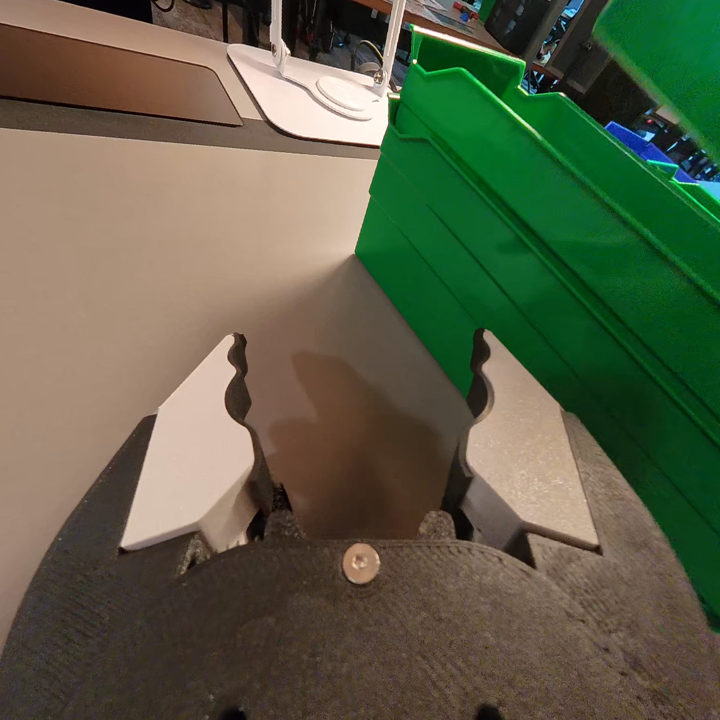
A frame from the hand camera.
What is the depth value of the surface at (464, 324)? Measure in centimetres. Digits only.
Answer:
18.2
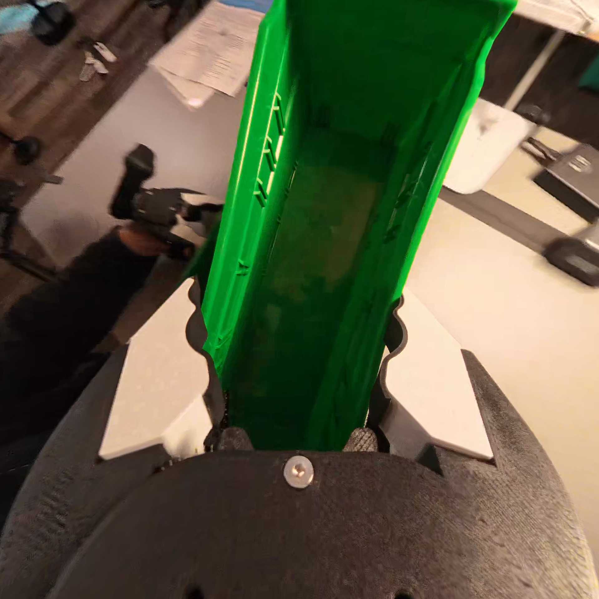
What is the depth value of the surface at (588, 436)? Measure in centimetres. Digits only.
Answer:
31.9
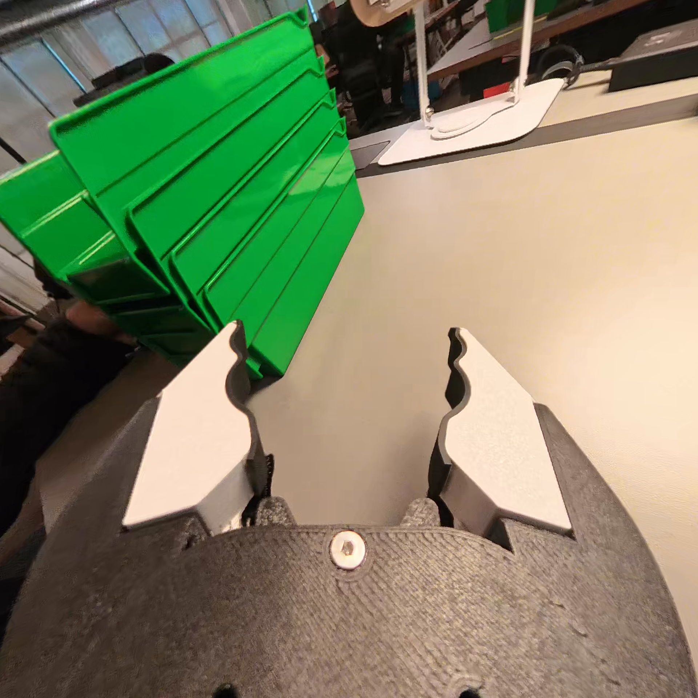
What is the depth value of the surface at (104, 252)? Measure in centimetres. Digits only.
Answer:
21.1
